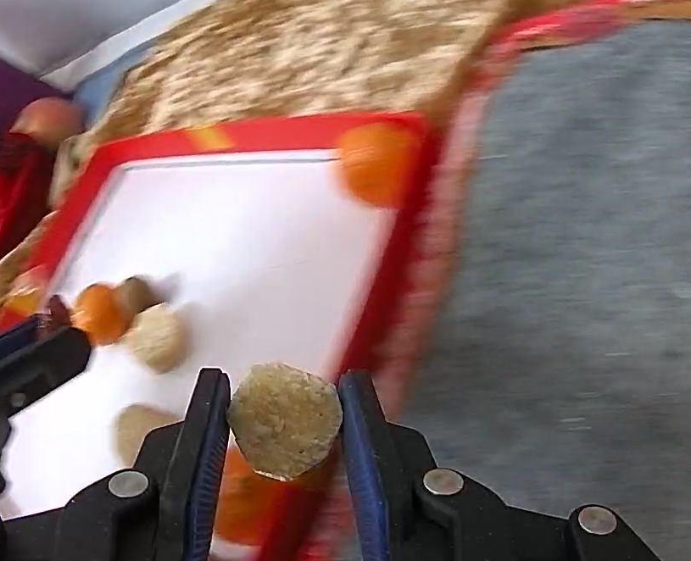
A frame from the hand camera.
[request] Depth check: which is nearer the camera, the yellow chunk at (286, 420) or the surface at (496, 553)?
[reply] The surface at (496, 553) is closer.
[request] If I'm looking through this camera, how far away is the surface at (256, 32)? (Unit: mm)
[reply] It's roughly 323 mm from the lens.
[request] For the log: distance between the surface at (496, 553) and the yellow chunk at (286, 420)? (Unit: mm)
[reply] Approximately 58 mm.
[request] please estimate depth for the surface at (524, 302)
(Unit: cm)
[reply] About 16.2 cm from the camera.
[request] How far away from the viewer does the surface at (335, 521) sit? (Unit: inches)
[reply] Close to 6.0 in.
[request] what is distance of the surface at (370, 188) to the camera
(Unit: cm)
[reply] 19.4 cm or so.
